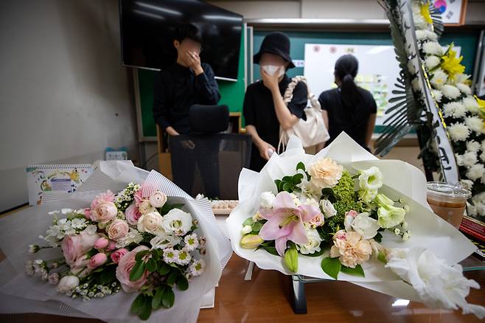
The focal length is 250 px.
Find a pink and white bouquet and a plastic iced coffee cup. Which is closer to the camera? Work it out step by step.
Pink and white bouquet: pixel (123, 248), depth ≈ 45.1 cm
Plastic iced coffee cup: pixel (448, 200), depth ≈ 55.3 cm
Comparison: 45.1 < 55.3
Closer: pink and white bouquet
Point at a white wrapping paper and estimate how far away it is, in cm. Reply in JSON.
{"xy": [392, 186], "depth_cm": 48.1}
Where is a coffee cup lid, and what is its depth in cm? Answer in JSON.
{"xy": [449, 189], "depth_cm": 57.2}
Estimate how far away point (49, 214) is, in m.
0.462
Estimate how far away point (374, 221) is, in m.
0.453
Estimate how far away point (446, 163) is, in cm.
76.7
